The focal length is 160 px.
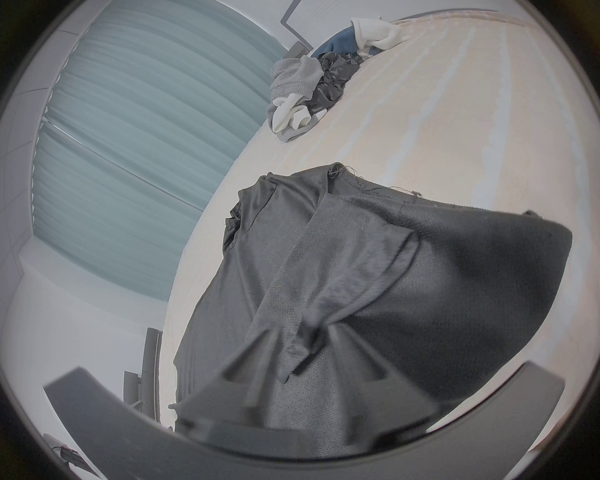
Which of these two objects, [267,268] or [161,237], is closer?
[267,268]

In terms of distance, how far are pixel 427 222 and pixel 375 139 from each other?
12.0 cm

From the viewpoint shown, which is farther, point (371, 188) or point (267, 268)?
point (267, 268)

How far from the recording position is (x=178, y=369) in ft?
0.98

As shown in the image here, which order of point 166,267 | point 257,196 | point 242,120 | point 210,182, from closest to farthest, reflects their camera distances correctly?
1. point 257,196
2. point 242,120
3. point 210,182
4. point 166,267

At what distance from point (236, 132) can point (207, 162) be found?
36.9 cm

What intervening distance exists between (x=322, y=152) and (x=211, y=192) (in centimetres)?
152.1

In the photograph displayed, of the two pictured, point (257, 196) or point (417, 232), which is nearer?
point (417, 232)

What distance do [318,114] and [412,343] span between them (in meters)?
0.37

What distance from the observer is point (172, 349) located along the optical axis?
0.44 m

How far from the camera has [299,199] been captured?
0.635ft

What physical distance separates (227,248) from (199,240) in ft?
1.81

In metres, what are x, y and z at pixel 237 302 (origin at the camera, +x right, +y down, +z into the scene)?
(-0.084, 0.084, 0.201)

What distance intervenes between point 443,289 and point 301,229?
0.13 metres

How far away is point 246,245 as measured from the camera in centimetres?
24.9

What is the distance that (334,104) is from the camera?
0.27 meters

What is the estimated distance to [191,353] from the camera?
0.848 feet

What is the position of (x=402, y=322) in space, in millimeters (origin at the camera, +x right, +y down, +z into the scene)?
(59, 47, 77)

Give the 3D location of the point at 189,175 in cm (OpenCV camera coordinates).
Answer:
(-100.9, -59.1, 124.1)

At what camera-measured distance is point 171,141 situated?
1.02 m

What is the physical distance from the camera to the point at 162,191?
1204 mm

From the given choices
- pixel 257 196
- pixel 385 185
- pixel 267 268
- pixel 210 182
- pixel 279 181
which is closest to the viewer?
pixel 385 185

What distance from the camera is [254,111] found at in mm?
1144
